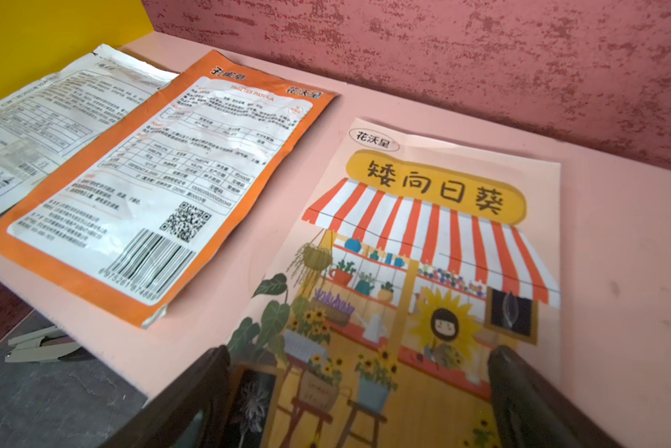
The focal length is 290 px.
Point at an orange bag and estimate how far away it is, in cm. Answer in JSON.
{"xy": [117, 229], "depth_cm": 13.1}
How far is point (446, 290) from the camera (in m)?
0.115
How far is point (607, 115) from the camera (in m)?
0.290
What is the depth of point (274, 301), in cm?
11.2
